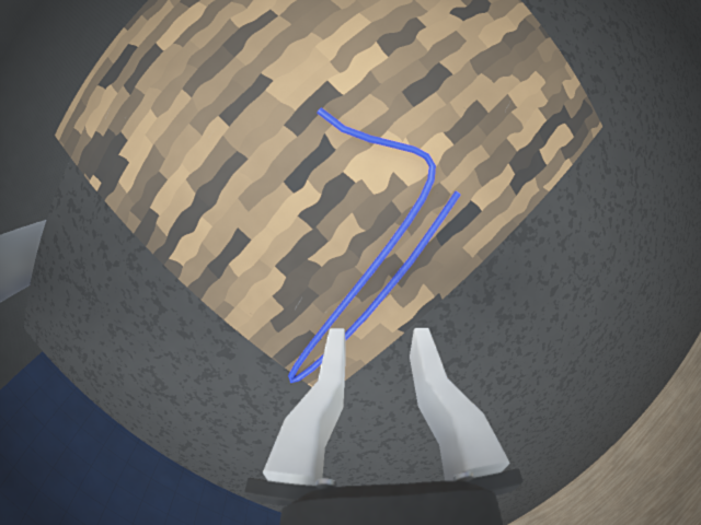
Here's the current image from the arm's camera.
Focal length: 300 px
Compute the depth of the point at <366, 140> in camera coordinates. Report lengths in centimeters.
19.2 centimeters
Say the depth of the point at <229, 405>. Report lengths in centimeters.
25.9 centimeters
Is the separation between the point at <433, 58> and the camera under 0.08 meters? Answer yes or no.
No
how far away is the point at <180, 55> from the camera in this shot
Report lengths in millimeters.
160 millimeters
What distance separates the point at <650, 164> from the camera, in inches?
8.5 inches
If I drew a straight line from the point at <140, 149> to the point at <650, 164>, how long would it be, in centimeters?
54.1 centimeters
